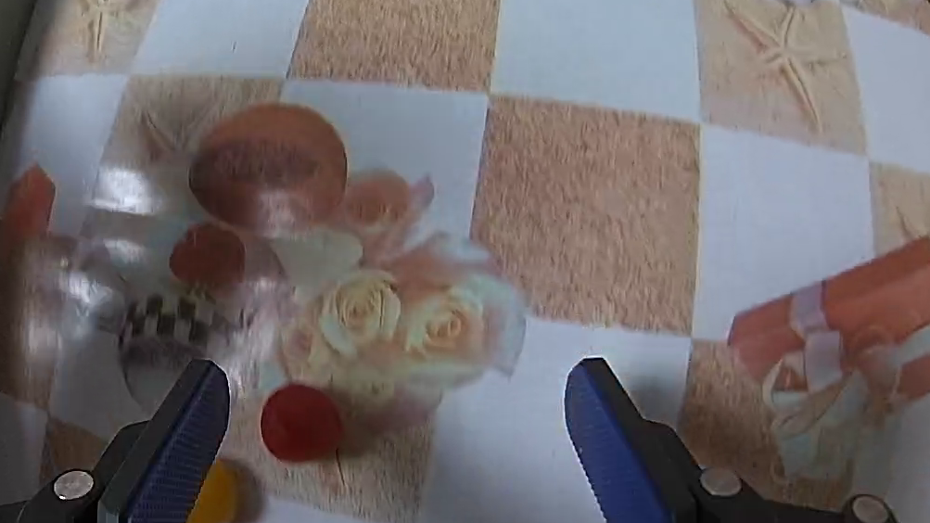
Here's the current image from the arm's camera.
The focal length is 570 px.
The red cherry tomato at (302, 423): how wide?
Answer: 0.8 inches
